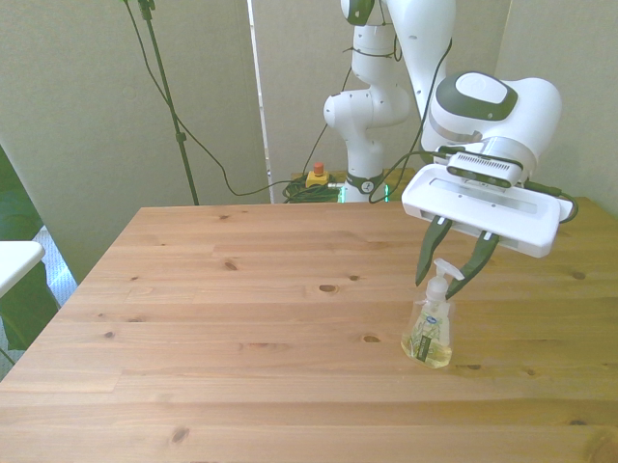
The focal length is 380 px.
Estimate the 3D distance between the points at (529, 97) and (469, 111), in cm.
8.6
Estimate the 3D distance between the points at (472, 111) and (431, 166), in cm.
9.0
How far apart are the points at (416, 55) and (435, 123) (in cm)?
18.0
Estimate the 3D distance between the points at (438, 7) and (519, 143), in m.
0.285
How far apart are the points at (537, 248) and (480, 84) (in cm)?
24.0
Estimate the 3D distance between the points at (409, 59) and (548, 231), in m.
0.401
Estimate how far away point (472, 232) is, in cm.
51.4
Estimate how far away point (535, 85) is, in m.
0.534
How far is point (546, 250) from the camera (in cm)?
45.0
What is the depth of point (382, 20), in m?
0.802
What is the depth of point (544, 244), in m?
0.443
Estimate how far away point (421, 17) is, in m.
0.628
